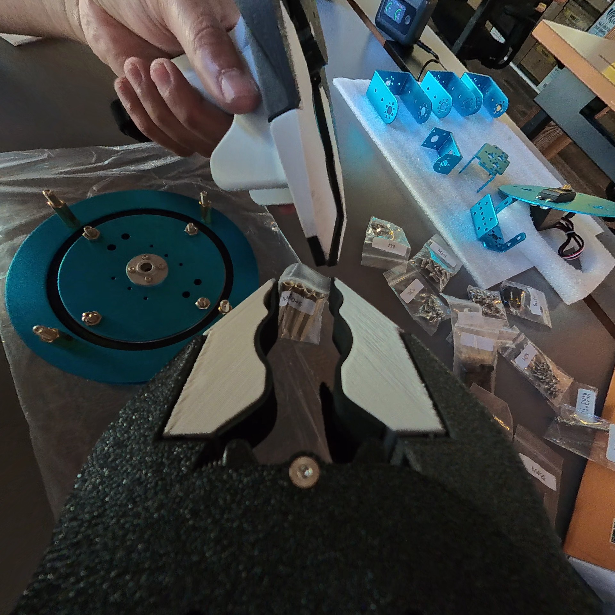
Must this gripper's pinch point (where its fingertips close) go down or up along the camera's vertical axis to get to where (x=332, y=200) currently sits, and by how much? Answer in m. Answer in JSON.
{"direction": "up", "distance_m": 0.037}

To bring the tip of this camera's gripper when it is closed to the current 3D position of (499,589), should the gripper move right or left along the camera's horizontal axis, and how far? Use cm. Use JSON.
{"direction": "right", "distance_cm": 2.9}

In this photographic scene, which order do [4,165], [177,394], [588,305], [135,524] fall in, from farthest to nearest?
[588,305] > [4,165] > [177,394] > [135,524]

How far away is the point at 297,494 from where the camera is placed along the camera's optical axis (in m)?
0.05

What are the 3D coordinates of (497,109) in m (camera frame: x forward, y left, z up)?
(0.396, -0.292, 0.304)

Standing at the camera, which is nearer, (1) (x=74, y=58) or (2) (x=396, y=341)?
(2) (x=396, y=341)

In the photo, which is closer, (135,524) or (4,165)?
(135,524)

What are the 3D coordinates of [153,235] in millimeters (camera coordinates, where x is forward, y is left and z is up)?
(154, 92, 43)

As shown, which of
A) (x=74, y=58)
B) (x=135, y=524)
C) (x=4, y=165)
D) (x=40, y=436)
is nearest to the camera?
(x=135, y=524)

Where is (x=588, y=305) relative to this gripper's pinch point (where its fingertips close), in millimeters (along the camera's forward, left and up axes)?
(133, -312, -13)

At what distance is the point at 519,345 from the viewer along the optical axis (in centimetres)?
23.2

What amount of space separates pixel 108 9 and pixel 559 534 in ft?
1.34

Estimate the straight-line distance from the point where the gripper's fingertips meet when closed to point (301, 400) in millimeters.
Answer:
75

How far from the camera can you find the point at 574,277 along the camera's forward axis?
26.0 cm

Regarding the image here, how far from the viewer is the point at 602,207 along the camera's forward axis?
266 millimetres

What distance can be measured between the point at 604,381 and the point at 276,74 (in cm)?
36.3

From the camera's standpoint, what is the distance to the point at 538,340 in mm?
243

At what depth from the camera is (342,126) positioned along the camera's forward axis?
0.29 m

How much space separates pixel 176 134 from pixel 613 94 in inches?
46.42

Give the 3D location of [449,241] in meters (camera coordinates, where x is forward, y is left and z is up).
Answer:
(0.261, -0.144, 0.066)

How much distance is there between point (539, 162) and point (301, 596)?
0.55 metres

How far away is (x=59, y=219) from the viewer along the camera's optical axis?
0.14 metres

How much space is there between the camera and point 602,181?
2.27 metres

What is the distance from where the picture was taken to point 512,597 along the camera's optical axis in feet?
0.12

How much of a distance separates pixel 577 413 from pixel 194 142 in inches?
13.58

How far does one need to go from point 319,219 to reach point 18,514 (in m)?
0.19
